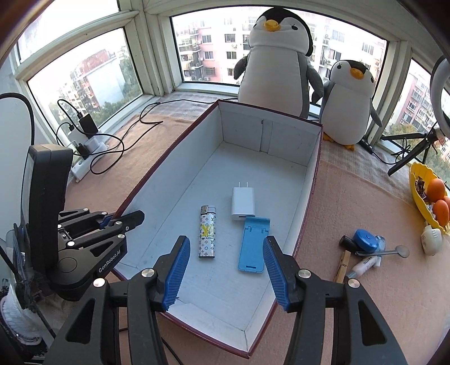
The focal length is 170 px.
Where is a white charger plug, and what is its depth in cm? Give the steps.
Location: (243, 203)
Edges: (242, 187), (243, 220)
Span in the image = √((243 - 242)² + (220 - 187)²) = 33 px
Actual span ≈ 5.1 cm
Depth = focal length × actual span / span in the image = 170 × 5.1 / 33 = 26.3 cm
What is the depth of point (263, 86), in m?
0.32
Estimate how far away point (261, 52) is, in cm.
26.6
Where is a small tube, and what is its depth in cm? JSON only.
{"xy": [362, 265], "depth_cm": 18.5}
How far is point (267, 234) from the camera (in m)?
0.24
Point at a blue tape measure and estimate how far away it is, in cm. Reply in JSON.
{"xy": [365, 239], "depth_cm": 20.0}
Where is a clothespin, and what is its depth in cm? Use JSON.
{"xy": [342, 266], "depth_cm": 19.7}
